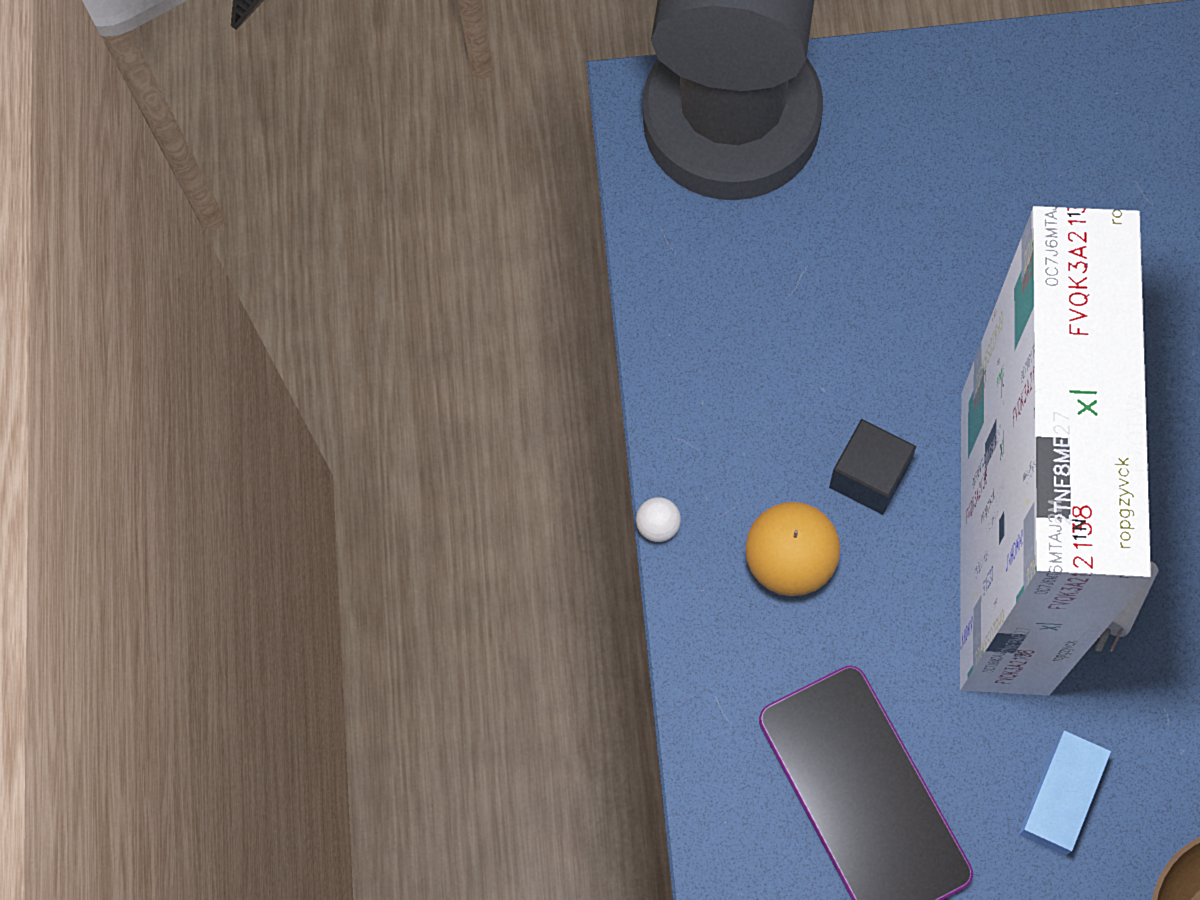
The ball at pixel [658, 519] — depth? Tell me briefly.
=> Its depth is about 1.222 meters.
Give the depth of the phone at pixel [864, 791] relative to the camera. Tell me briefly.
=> It's roughly 1.178 meters from the lens.
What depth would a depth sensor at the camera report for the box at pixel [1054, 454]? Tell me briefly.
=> The camera is 0.965 meters from the box at pixel [1054, 454].
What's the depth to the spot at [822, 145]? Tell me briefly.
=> Depth: 1.340 meters.
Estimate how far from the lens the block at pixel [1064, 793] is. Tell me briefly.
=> The depth is 1.160 meters.
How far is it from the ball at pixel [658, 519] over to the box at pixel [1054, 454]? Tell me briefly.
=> Estimated: 0.324 meters.
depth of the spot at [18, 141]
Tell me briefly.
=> Close to 1.112 meters.
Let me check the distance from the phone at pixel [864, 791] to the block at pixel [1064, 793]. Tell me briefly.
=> I get 0.121 meters.
